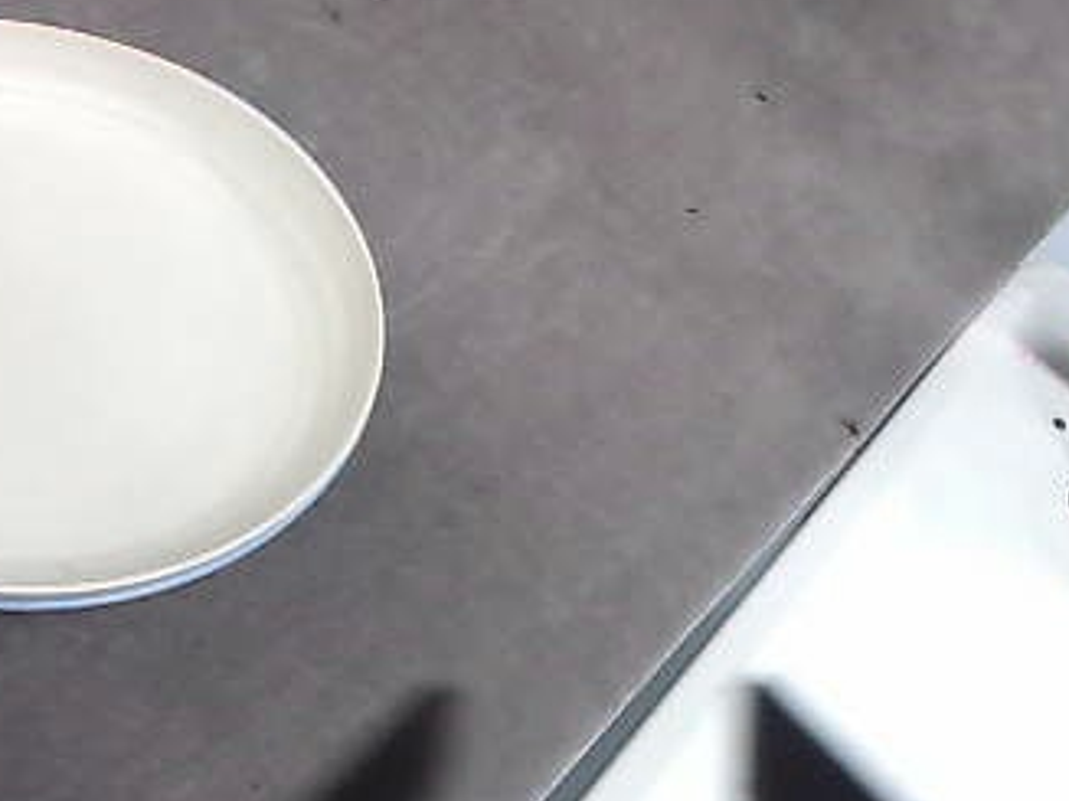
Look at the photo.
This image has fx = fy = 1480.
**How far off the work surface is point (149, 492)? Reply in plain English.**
Its height is 0 mm.

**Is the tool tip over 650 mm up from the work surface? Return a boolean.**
False.

